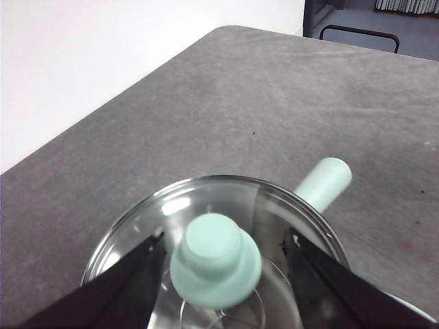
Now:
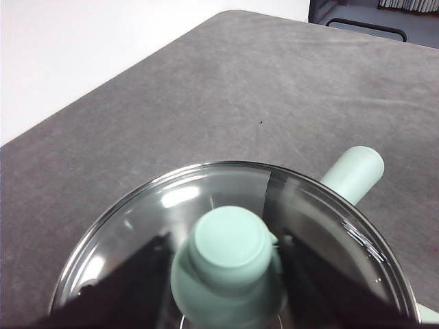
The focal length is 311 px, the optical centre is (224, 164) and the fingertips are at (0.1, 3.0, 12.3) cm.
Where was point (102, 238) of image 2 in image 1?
[116, 240]
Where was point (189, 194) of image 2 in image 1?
[185, 203]
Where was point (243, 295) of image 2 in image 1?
[223, 277]
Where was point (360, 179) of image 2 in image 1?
[330, 187]
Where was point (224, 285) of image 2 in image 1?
[208, 271]
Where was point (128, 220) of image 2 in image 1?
[136, 225]
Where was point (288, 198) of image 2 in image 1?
[266, 204]
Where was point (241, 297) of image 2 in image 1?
[221, 279]
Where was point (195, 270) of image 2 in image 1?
[187, 261]
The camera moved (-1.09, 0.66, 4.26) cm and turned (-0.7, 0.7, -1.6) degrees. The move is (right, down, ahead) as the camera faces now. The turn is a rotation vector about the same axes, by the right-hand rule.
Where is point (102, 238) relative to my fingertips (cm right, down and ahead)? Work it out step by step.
In image 1: (116, 240)
Lens distortion: small
With the camera's turn undone = (116, 240) rotated by (0.7, -0.7, 1.6) degrees = (110, 233)
Parallax in x = 110 − 102 = 8 px, too small to triangulate
Estimated depth ≈ 15.7 cm
Right of the camera = (x − centre x) × depth / focal length = (102 − 224) × 15.7 / 311 = -6.2 cm
Down from the camera = (y − centre y) × depth / focal length = (238 − 164) × 15.7 / 311 = 3.7 cm
Offset = (right, down, depth) − fingertips = (-6.2, 3.7, 15.7) − (0.1, 3.0, 12.3) = (-6.3, 0.7, 3.4) cm
Between the fingers? no
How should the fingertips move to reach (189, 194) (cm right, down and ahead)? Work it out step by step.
In image 1: (185, 203)
Lens distortion: small
With the camera's turn undone = (185, 203) rotated by (0.7, -0.7, 1.6) degrees = (180, 198)
Parallax in x = 180 − 189 = -9 px, too small to triangulate
Estimated depth ≈ 18.6 cm
Right of the camera = (x − centre x) × depth / focal length = (189 − 224) × 18.6 / 311 = -2.1 cm
Down from the camera = (y − centre y) × depth / focal length = (194 − 164) × 18.6 / 311 = 1.8 cm
Offset = (right, down, depth) − fingertips = (-2.1, 1.8, 18.6) − (0.1, 3.0, 12.3) = (-2.2, -1.2, 6.3) cm
Between the fingers? no
